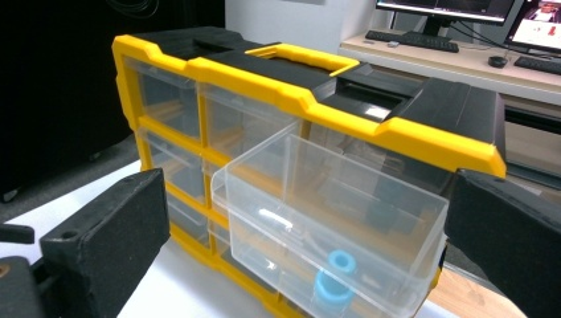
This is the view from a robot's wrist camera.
(1) Assess if the pulled-out drawer located at <331, 199> is at a larger distance from the camera than the point at <168, 174>.
Solution: no
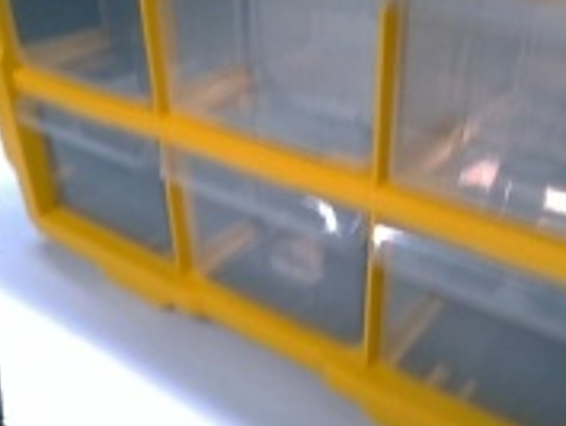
(2) Assess if the point at <11, 206> is at a larger distance from the camera than the point at <561, 302>.
Solution: yes
